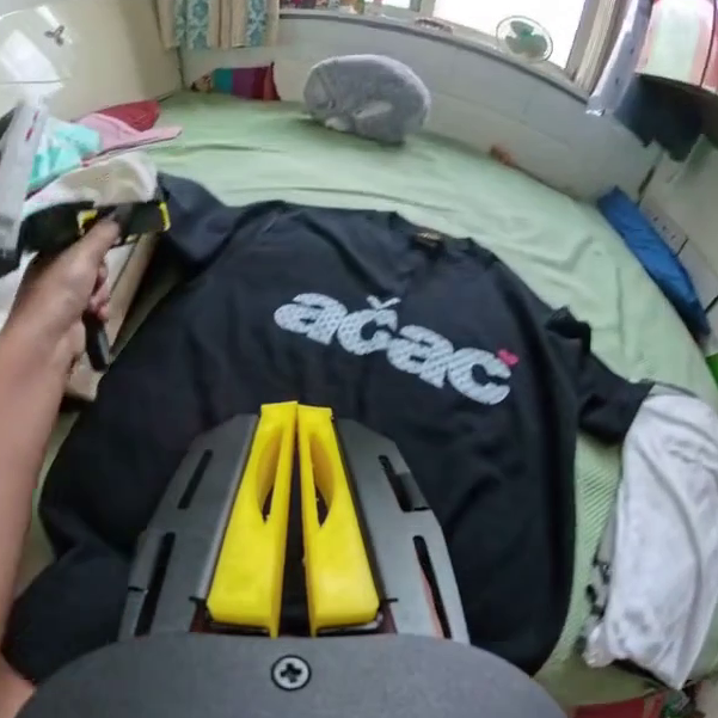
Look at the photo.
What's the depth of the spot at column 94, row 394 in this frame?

10.3 in

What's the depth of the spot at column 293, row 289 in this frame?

15.6 in

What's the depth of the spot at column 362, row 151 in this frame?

33.2 in

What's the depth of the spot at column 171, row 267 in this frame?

14.7 in

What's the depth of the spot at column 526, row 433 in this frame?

12.7 in

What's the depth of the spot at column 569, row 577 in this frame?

9.1 in

